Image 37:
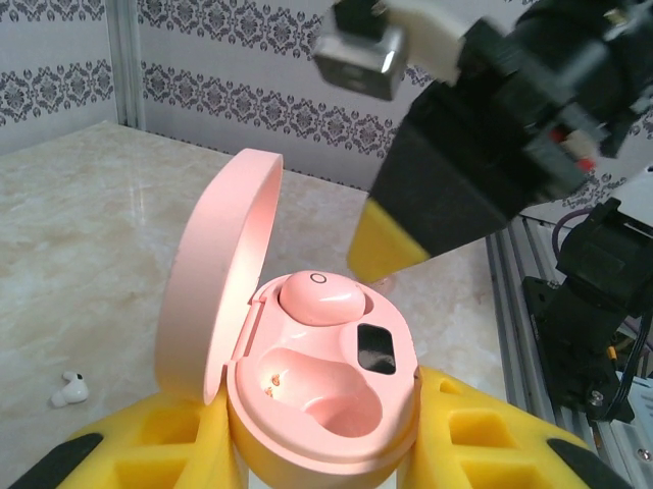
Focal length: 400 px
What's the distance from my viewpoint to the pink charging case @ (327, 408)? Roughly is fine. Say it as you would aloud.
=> Nine centimetres
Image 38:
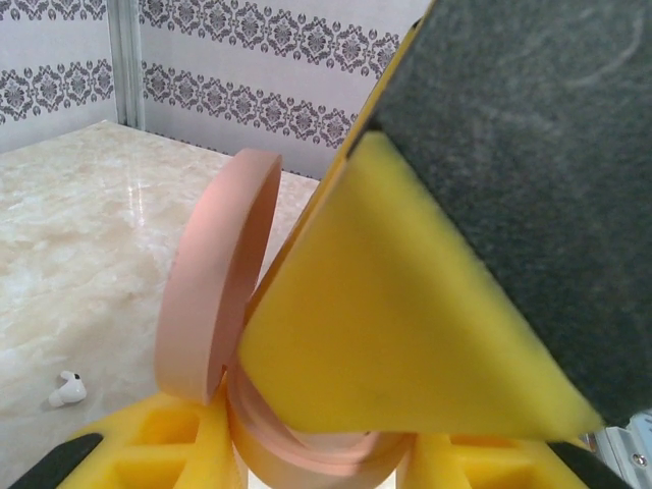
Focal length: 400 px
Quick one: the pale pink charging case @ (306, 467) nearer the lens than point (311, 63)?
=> Yes
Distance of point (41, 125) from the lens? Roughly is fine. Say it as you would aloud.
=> Sixty-four centimetres
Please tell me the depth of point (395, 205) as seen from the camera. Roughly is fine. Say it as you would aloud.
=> Three centimetres
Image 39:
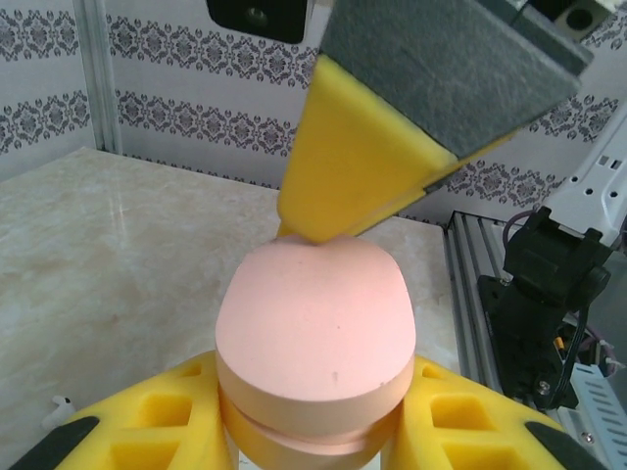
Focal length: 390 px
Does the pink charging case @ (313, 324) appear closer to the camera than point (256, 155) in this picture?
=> Yes
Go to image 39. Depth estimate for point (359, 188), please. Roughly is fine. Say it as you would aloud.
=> Eight centimetres
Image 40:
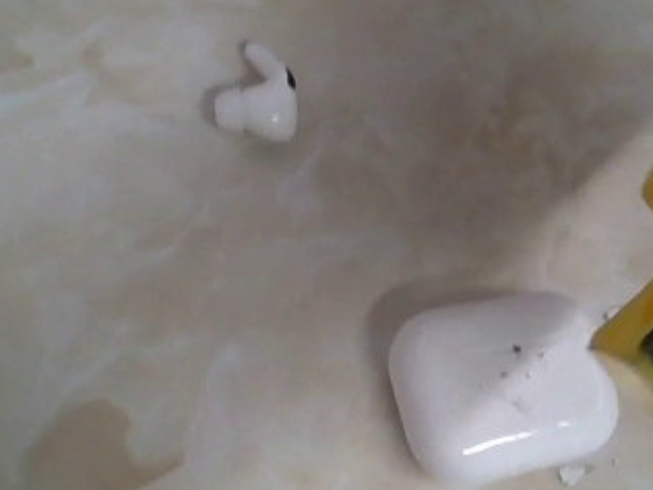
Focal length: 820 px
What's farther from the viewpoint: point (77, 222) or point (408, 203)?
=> Point (408, 203)
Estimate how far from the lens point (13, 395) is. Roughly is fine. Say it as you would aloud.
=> Eighteen centimetres
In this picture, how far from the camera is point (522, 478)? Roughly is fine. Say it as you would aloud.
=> Twenty-one centimetres
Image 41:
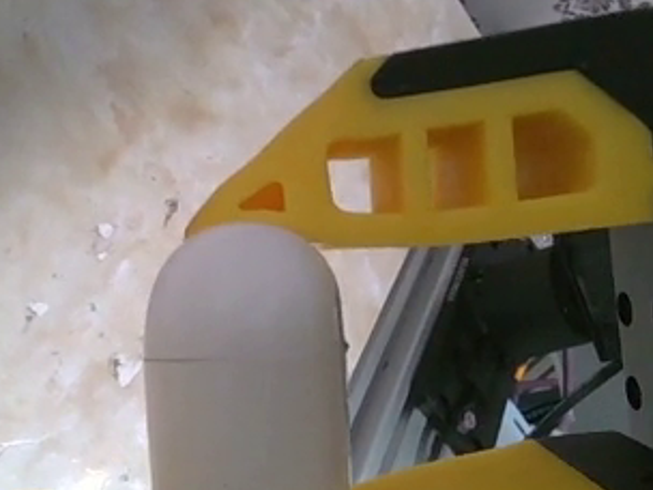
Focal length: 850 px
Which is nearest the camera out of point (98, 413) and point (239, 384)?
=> Point (239, 384)
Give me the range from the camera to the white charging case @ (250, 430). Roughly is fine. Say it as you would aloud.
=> Nine centimetres
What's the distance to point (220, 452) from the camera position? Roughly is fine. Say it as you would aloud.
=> Nine centimetres
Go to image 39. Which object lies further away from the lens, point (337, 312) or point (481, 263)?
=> Point (481, 263)
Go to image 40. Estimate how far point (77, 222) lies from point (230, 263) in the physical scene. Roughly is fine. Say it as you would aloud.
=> Four centimetres
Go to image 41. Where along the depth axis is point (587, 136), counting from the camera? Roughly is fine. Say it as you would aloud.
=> Ten centimetres
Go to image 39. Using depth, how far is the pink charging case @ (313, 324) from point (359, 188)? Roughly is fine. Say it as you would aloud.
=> Three centimetres
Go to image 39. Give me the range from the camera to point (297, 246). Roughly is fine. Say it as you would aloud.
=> Ten centimetres
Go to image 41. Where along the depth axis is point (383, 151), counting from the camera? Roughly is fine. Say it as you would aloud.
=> Eleven centimetres
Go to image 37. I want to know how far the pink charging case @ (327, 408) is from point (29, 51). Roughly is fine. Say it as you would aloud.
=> Seventy-four centimetres
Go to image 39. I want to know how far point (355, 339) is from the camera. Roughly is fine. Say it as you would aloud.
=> Seven centimetres
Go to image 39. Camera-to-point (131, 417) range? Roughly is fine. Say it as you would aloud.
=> Six centimetres
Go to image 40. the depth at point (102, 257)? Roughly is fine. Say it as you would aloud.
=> Twenty centimetres
